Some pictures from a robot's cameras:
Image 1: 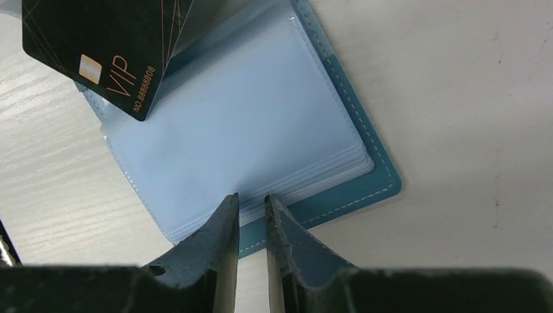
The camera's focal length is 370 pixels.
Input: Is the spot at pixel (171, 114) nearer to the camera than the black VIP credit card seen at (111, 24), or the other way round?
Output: black VIP credit card seen at (111, 24)
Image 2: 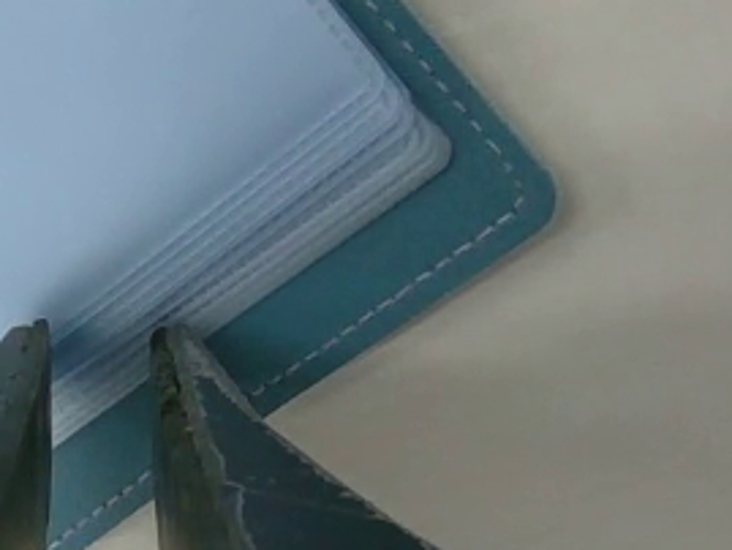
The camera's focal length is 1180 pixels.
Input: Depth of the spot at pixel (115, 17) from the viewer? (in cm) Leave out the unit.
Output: 13.5
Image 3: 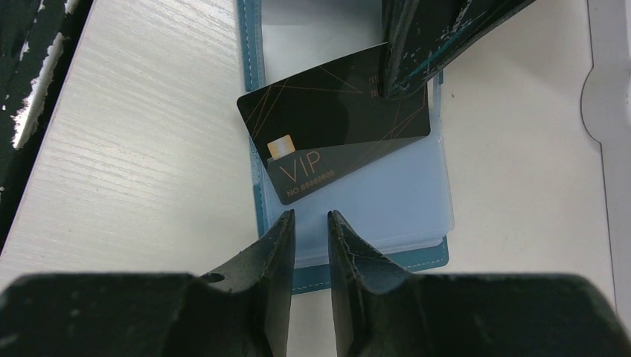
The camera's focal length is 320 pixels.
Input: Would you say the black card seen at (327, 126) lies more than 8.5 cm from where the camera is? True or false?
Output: True
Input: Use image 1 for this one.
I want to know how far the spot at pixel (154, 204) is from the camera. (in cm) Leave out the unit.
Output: 15.7
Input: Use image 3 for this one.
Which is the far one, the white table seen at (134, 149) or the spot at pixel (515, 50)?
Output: spot at pixel (515, 50)
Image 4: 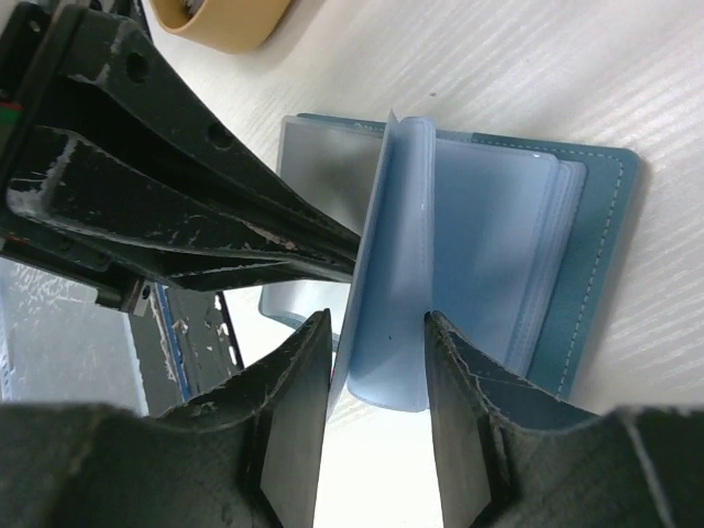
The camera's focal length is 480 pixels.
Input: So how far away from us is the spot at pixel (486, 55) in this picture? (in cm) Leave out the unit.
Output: 17.1
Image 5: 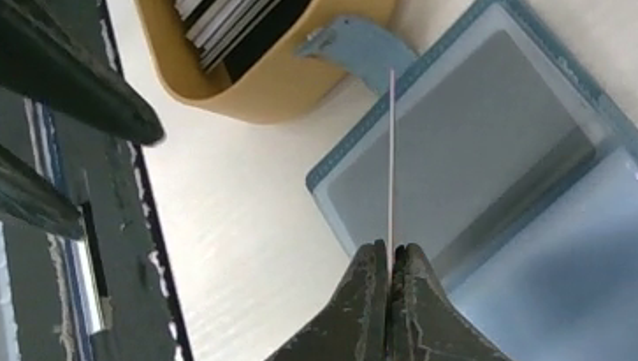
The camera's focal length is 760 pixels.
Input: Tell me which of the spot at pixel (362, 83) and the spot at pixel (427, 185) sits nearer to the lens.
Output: spot at pixel (427, 185)
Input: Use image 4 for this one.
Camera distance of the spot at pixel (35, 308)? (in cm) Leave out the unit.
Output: 54.5
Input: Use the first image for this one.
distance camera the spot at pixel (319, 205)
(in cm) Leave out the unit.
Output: 14.9
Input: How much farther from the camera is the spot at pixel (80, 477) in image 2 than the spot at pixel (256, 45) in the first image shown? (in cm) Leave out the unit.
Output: 2.4
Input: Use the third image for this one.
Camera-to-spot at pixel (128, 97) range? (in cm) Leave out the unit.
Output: 13.3
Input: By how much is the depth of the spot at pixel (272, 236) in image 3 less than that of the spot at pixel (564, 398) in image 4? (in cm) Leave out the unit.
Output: 3.8
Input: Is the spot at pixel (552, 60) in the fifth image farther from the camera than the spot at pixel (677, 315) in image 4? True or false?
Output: True
